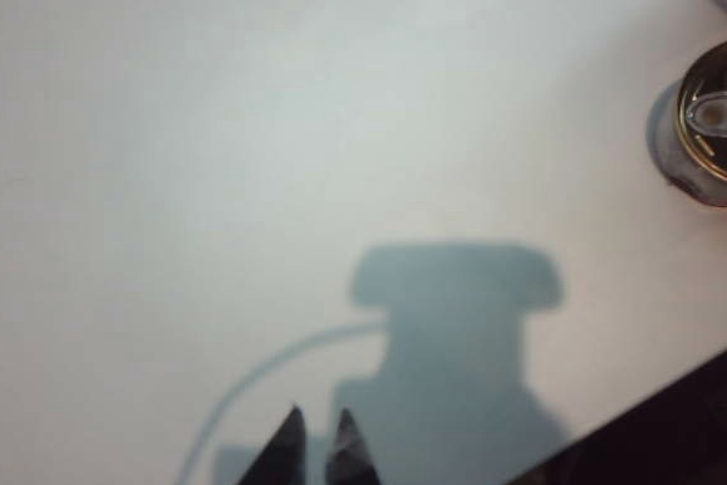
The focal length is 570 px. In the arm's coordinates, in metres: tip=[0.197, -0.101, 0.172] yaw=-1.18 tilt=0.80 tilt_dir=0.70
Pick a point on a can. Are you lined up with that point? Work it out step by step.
Can: at (710, 125)
Going straight down, the gripper lands at: (462, 382)
Error right in the picture: about 0.092 m
Error up in the picture: about 0.090 m
Picture right, in the arm's axes = (cos(yaw), sin(yaw)) = (cos(-1.18), sin(-1.18)) = (0.381, -0.925)
Picture up, in the arm's axes = (-sin(yaw), cos(yaw)) = (0.925, 0.381)
Move = error right * picture right + error up * picture up = 0.092 * (0.381, -0.925) + 0.090 * (0.925, 0.381) = (0.118, -0.051) m
Goal = tip + move = (0.197, -0.101) + (0.118, -0.051) = (0.315, -0.152) m
Length of the move = sqrt(0.118^2 + (-0.051)^2) = 0.129 m
Lined up (within 0.02 m)? 0.129 >= 0.02, so no
